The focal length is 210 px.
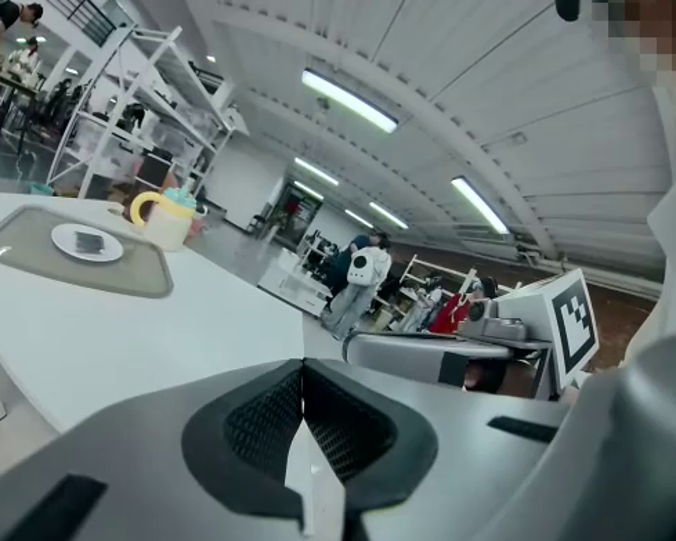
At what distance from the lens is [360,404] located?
7.0cm

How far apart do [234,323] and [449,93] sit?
246.3cm

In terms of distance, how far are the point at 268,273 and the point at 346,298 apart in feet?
3.510

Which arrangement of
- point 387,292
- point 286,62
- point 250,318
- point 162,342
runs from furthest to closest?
1. point 387,292
2. point 286,62
3. point 250,318
4. point 162,342

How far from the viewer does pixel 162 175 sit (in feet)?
1.511

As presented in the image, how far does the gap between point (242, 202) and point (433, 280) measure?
442.1 centimetres

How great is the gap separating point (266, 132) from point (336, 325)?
450.9cm

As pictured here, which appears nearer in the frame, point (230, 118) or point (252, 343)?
point (252, 343)

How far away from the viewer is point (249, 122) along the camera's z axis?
3.854 m

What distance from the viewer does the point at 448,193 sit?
10.785ft

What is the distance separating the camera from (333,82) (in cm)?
169.4

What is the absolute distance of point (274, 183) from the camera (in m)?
4.338

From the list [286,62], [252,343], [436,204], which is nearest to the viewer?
[252,343]

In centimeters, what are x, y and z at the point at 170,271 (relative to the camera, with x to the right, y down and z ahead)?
(-38.7, 0.9, 39.4)

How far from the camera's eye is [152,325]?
24.0 centimetres

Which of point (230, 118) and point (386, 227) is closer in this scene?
point (230, 118)

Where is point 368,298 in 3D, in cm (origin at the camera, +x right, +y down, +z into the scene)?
(39.1, 35.4, 269.3)

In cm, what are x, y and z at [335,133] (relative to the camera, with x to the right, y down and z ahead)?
(1.8, -246.0, 333.0)

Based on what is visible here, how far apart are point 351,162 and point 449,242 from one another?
9.523ft

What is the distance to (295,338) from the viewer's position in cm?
50.9

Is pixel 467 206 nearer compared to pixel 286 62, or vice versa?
pixel 286 62

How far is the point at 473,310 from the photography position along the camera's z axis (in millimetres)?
169

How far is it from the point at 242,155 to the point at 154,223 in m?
4.854
